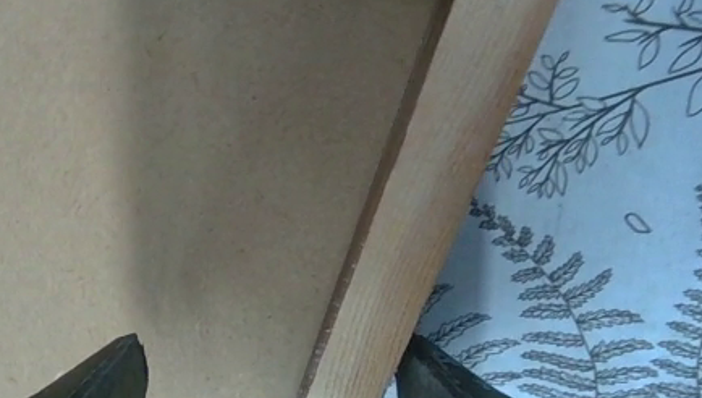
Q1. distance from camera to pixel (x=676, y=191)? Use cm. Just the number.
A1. 12.9

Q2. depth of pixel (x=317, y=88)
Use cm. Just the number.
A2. 13.9

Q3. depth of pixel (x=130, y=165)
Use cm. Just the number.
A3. 15.1

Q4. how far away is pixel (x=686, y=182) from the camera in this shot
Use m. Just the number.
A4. 0.128

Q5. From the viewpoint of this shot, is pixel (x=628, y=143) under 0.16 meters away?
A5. Yes.

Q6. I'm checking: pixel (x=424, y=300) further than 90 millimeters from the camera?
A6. Yes.

